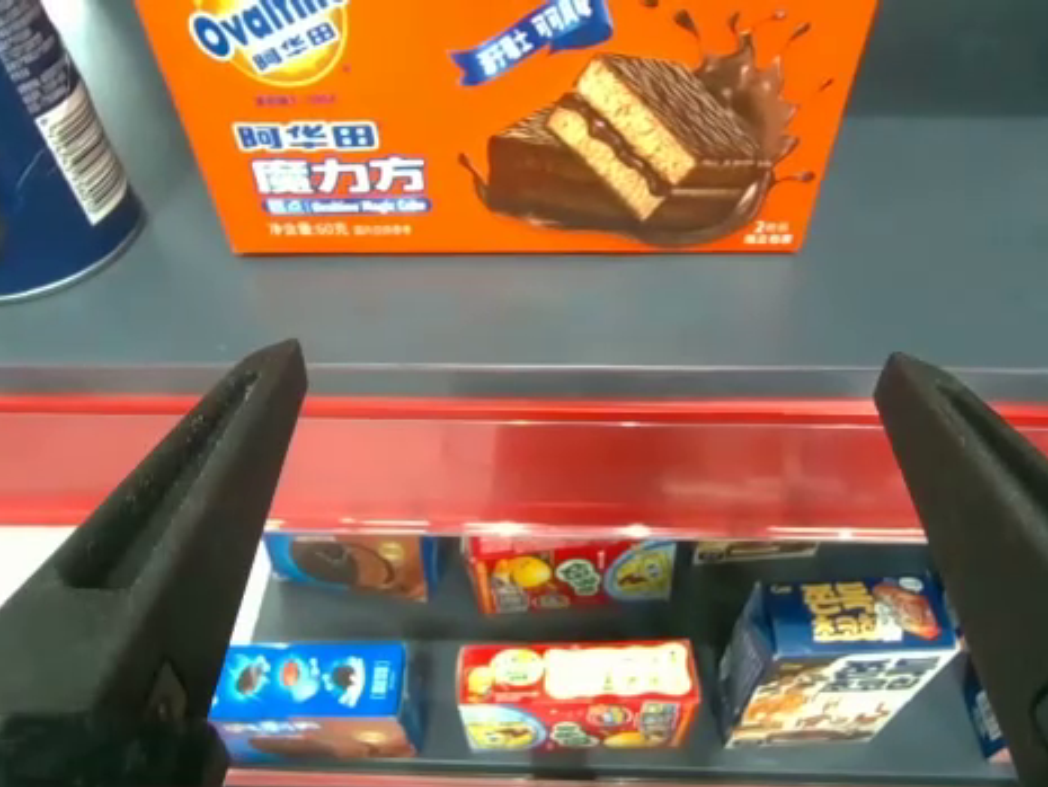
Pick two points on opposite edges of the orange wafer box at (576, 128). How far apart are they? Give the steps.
Physical size: about 18.3 cm
Edges: (183, 128), (837, 128)
Size in pixels = 837 - 183 = 654 px
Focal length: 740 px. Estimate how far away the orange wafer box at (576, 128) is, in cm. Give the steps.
Distance from the camera = focal length * physical size / size in pixels = 740 * 18.3 / 654 = 20.7 cm
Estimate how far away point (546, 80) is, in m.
0.19
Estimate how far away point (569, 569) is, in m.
0.56
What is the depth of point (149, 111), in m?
0.29
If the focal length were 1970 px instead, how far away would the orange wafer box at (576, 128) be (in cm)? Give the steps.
Distance from the camera = focal length * physical size / size in pixels = 1970 * 18.3 / 654 = 55.1 cm
